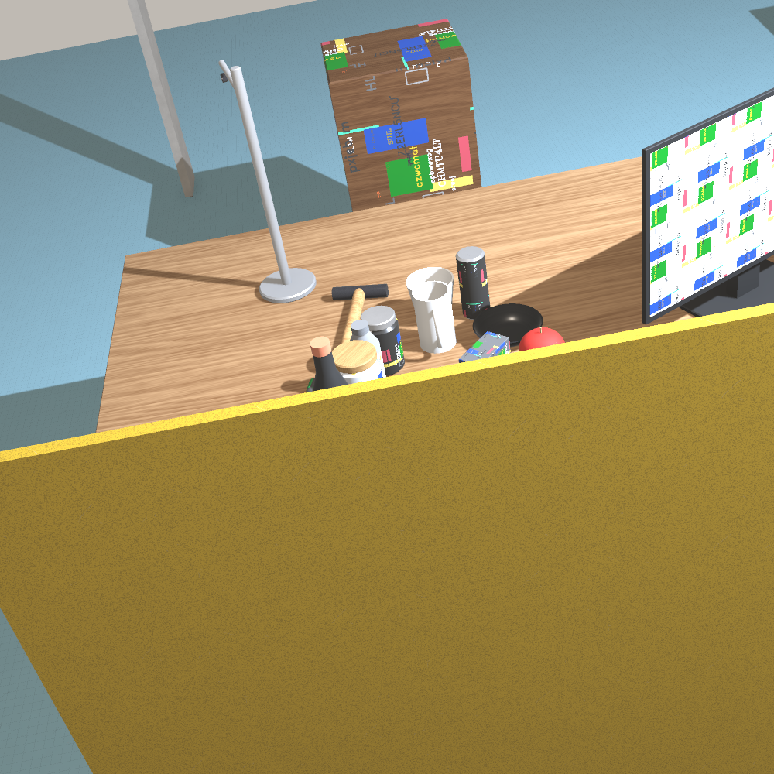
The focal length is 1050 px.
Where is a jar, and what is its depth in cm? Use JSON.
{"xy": [386, 336], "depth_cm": 182.3}
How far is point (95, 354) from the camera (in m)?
3.268
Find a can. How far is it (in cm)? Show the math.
Position in the image: (472, 281)
Endpoints: (469, 246), (477, 314)
Size in the image = √((477 − 469)² + (314 − 246)²) = 68 px
Physical size ≈ 13.0 cm
Depth = focal length × physical size / size in the image = 1050 × 13.0 / 68 = 200.7 cm
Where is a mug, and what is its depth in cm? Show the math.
Position in the image: (434, 316)
Endpoints: (429, 281), (438, 352)
Size in the image = √((438 − 429)² + (352 − 281)²) = 72 px
Physical size ≈ 13.0 cm
Depth = focal length × physical size / size in the image = 1050 × 13.0 / 72 = 189.6 cm
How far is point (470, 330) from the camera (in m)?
1.952
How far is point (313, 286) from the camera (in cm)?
214.8
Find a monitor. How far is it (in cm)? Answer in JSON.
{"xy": [710, 214], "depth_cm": 172.5}
